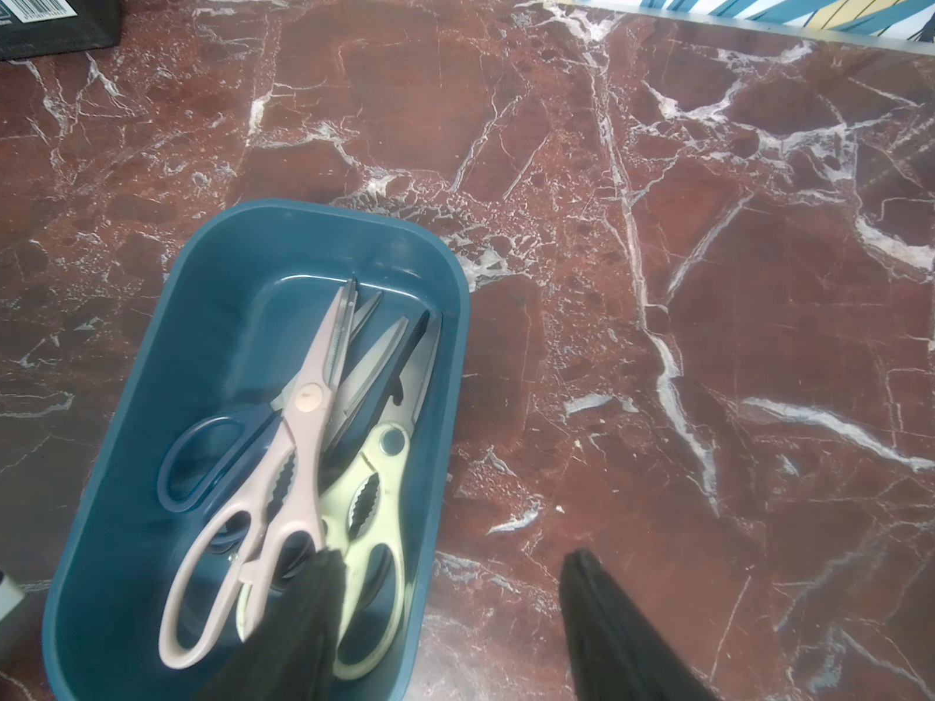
Q1. Please tell me the depth of the teal storage box at pixel 324,210 as seen from the camera.
A) 120 millimetres
B) 230 millimetres
A1. B)

Q2. In the image from the wrist camera, what shift lines the gripper up on the teal storage box at pixel 324,210?
A) 76 millimetres left, 51 millimetres up
B) 76 millimetres left, 51 millimetres down
C) 76 millimetres right, 51 millimetres down
D) 76 millimetres right, 51 millimetres up
A2. A)

